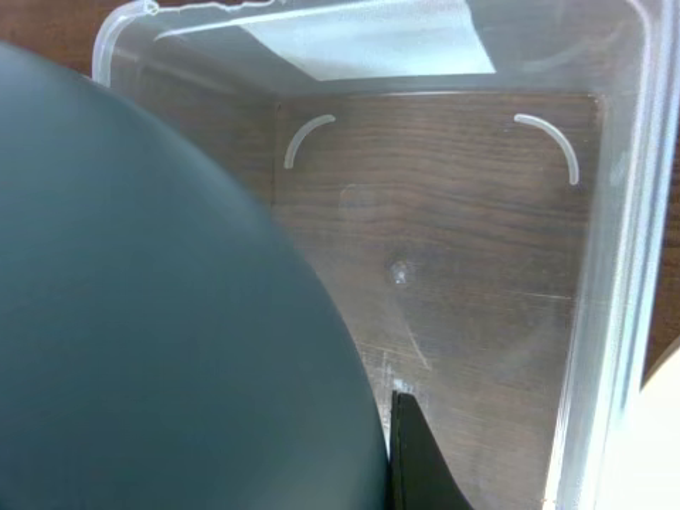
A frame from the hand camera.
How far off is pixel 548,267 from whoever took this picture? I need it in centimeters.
19.5

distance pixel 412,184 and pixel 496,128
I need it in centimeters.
4.5

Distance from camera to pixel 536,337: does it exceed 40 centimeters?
No.

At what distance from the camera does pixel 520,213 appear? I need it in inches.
7.8

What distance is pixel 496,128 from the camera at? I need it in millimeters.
199

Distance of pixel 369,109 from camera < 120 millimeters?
No.

